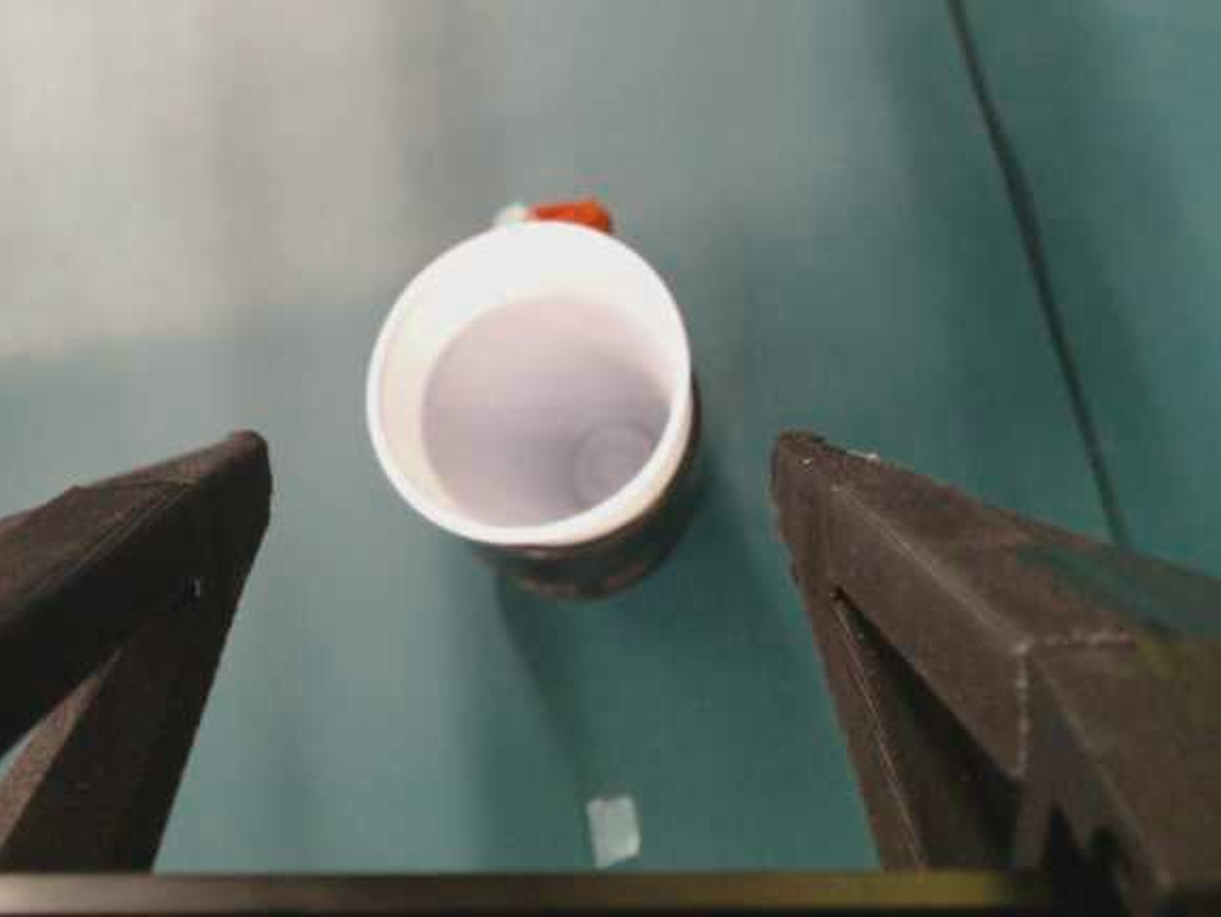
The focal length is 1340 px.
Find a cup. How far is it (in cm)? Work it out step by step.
Location: (530, 409)
Endpoints: (428, 264), (661, 543)
Apparent size = √((661 − 428)² + (543 − 264)²) = 363 px
Physical size ≈ 9.6 cm
Depth = focal length × physical size / apparent size = 1340 × 9.6 / 363 = 35.4 cm
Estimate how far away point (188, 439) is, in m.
0.410
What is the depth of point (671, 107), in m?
0.432
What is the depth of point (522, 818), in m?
0.363
